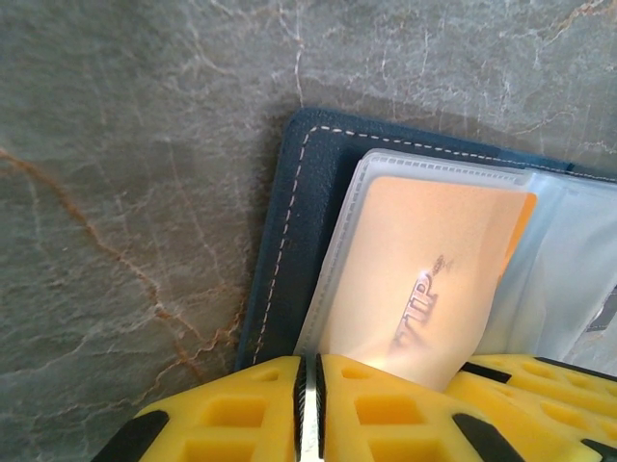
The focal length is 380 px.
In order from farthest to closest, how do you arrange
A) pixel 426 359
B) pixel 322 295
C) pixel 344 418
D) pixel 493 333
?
pixel 493 333
pixel 426 359
pixel 322 295
pixel 344 418

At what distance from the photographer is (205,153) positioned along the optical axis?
6.5cm

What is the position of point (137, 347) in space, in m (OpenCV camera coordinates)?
(-0.032, 0.022, 0.073)

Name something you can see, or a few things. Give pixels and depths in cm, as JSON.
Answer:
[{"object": "orange card", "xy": [434, 260], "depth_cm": 9.1}, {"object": "navy card holder", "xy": [289, 212], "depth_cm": 7.4}]

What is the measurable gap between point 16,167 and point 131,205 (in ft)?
0.052

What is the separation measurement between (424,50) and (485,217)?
0.138 feet

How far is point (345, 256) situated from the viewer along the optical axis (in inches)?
3.17

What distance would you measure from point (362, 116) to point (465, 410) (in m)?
0.057

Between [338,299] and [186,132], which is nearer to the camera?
[186,132]

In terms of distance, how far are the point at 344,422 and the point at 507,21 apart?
94 mm

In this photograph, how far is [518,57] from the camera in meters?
0.094

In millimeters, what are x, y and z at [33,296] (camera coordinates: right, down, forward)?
(-43, 10, 60)

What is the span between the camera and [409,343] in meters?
0.101

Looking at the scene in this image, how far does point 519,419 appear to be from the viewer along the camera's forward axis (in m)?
0.095

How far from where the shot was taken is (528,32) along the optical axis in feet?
0.303

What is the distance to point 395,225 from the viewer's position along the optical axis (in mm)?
82

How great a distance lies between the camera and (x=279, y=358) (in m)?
0.085

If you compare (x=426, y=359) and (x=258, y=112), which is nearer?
(x=258, y=112)
